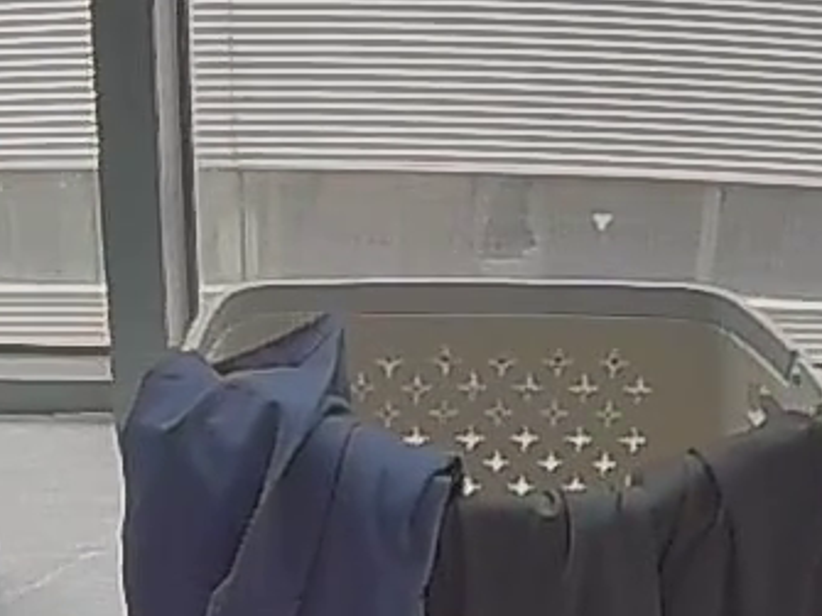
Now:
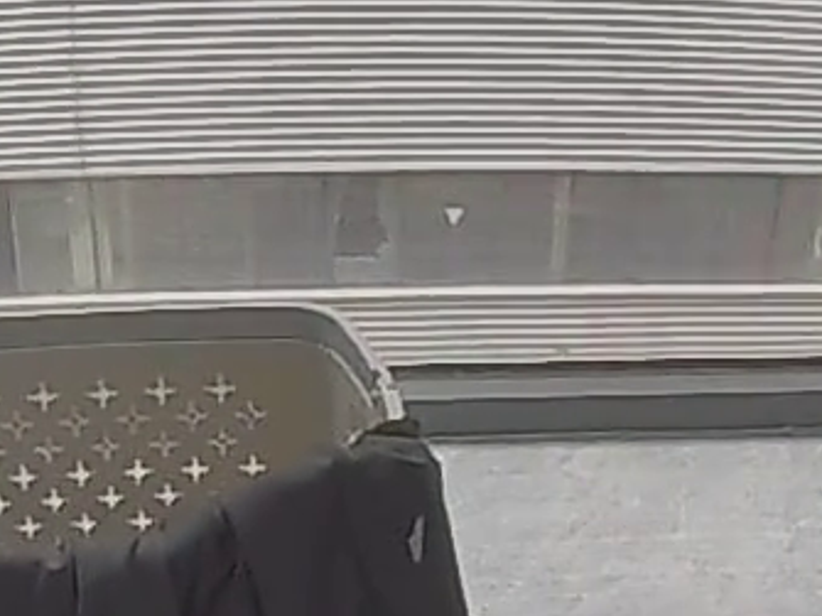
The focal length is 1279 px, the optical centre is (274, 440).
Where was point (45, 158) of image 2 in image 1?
[353, 137]
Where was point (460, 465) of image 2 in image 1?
hidden
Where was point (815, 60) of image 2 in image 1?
out of view
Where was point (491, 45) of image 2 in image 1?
[789, 51]
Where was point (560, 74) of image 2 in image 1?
out of view
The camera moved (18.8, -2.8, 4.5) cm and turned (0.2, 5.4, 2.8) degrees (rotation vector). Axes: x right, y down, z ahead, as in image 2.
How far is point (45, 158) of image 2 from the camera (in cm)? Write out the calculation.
Match in image 1: (353, 137)
Lens distortion: small
With the camera's turn undone = (353, 137) rotated by (-0.2, -5.4, -2.8) degrees = (218, 141)
Parallax in x = 218 − 45 = 173 px
Pixels from centre = 218 − 274 = -56 px
Depth = (focal length × move right − pixels from centre × move ahead) ÷ parallax = (1279 × 18.8 − (-56) × 4.5) ÷ 173 = (24045.2 − (-252)) ÷ 173 = 24297.2 ÷ 173 = 140.4 cm
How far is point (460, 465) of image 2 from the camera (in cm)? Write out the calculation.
Match in image 1: hidden, so can't triangulate
Estimated depth ≈ 139.4 cm
